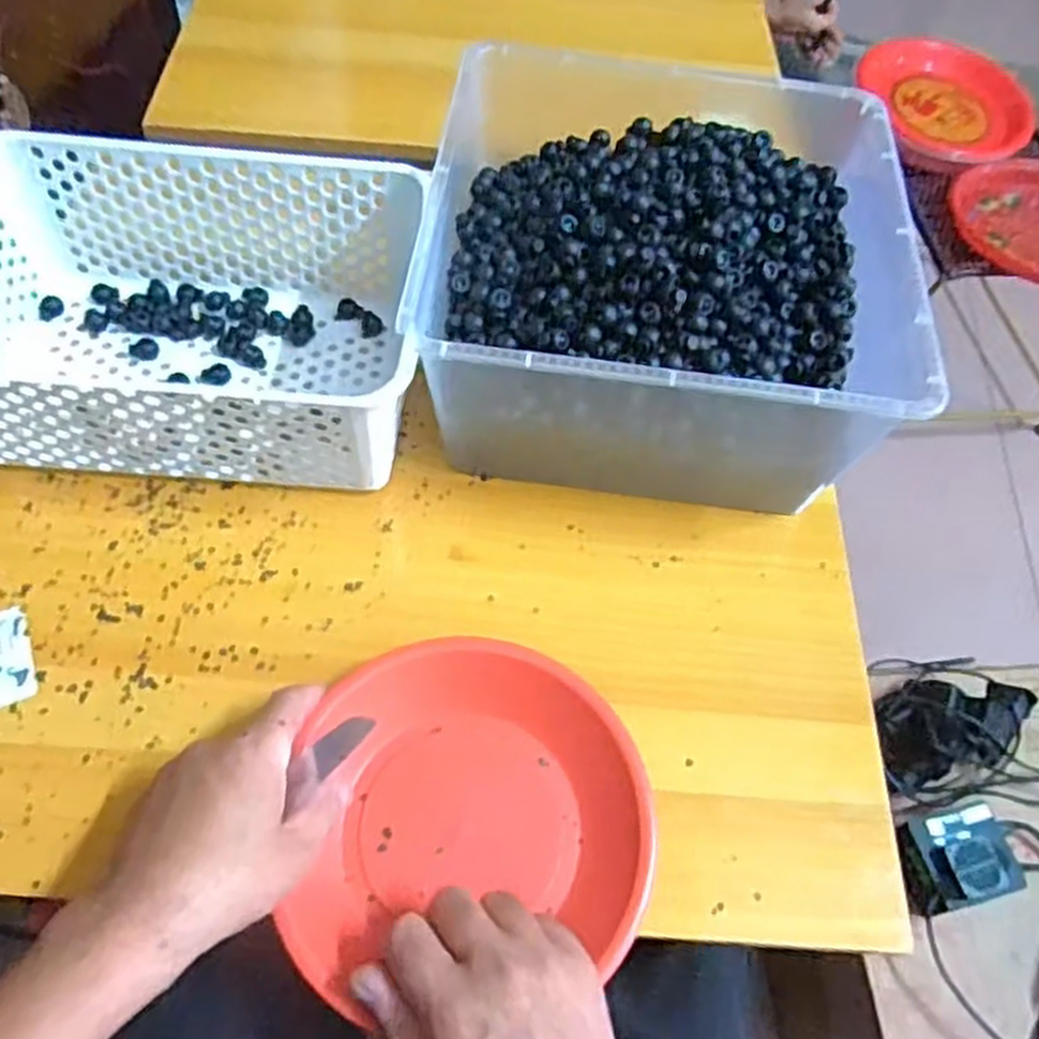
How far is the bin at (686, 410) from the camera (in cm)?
59.0
